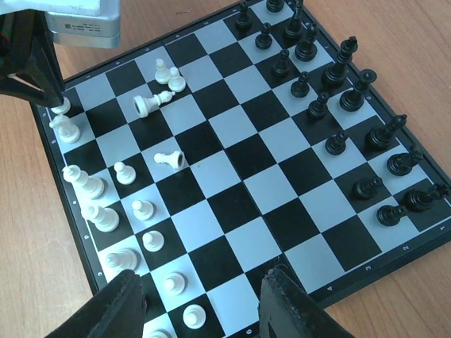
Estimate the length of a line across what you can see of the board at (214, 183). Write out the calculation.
Real span ≈ 28.2 cm
Edges: (80, 255), (379, 96)
Span in pixels = √((379 − 80)² + (255 − 96)²) = 339 px
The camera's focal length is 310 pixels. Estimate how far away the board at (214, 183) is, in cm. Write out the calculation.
Depth = focal length × real span / span in pixels = 310 × 28.2 / 339 = 25.8 cm
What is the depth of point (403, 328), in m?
0.221
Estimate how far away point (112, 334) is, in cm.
6.3
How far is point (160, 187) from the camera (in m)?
0.256
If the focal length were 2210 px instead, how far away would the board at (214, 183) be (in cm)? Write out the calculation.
Depth = focal length × real span / span in pixels = 2210 × 28.2 / 339 = 183.8 cm
